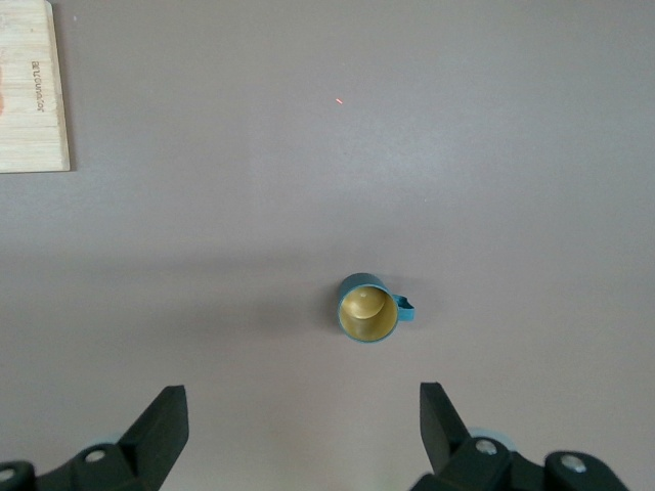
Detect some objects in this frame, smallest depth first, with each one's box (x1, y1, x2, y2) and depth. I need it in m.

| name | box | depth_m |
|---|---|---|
| wooden cutting board | [0, 0, 70, 173] | 0.570 |
| blue mug | [338, 273, 414, 343] | 0.615 |

